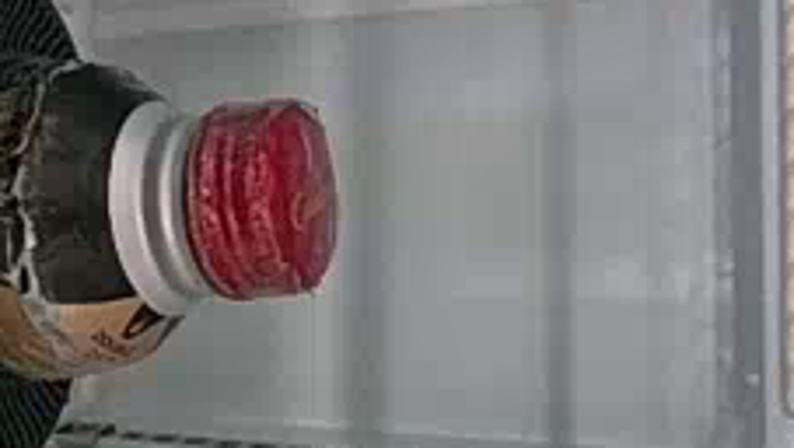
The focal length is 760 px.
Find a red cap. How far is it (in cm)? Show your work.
Location: (264, 183)
Edge pixels: (262, 103), (262, 295)
Size in pixels = 295 - 103 = 192 px
True size ~ 3.0 cm
Depth = focal length * true size / size in pixels = 760 * 3.0 / 192 = 11.9 cm
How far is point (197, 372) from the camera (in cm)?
34.2
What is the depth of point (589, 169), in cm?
29.6
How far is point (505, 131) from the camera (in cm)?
30.4
